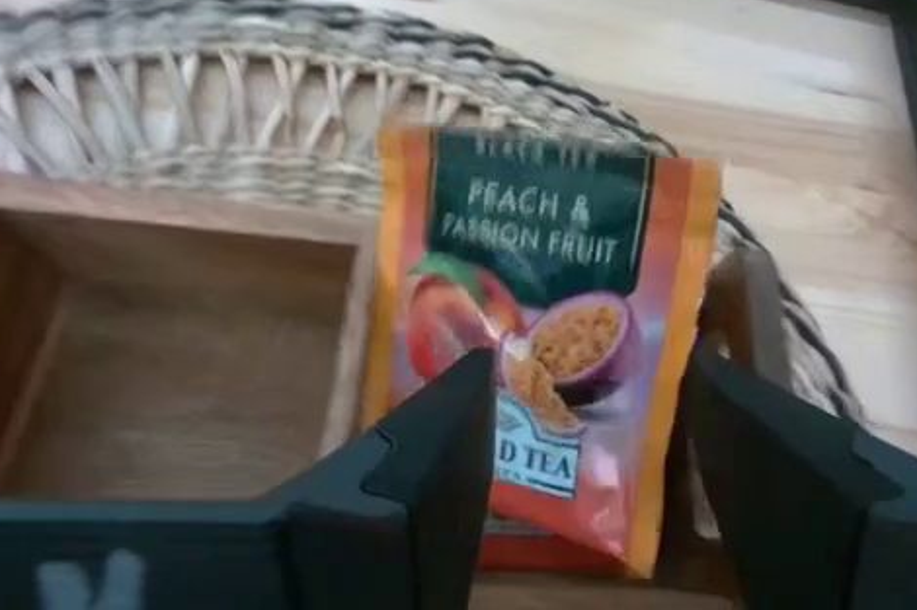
<question>Approach-axis distance from fingertips to the tea sachet at (541, 347), please. Report lengths in mm. Digits only.</question>
<answer>12</answer>
<question>Is the tea sachet at (541, 347) left or right of the gripper, and by how much? Report lengths in mm. Digits only. Count left as positive.</question>
<answer>9</answer>
